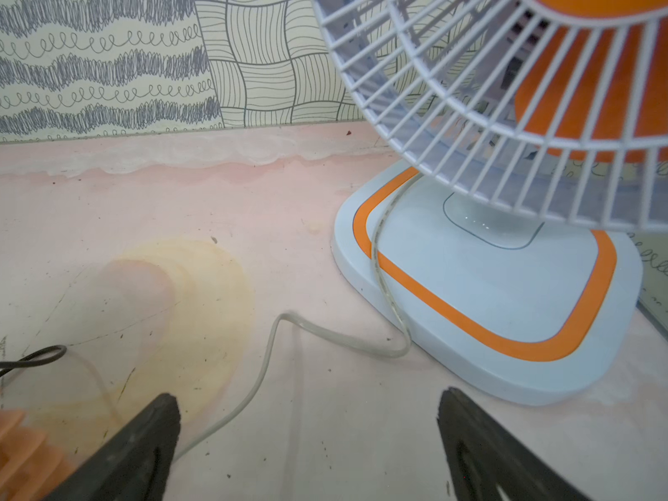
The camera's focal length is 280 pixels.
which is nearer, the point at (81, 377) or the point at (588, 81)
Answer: The point at (588, 81).
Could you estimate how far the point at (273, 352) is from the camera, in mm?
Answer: 181 mm.
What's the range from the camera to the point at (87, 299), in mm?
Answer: 195 mm.
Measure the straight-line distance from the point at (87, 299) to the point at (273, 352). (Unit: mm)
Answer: 151 mm.
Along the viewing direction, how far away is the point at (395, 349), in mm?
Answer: 187 mm.
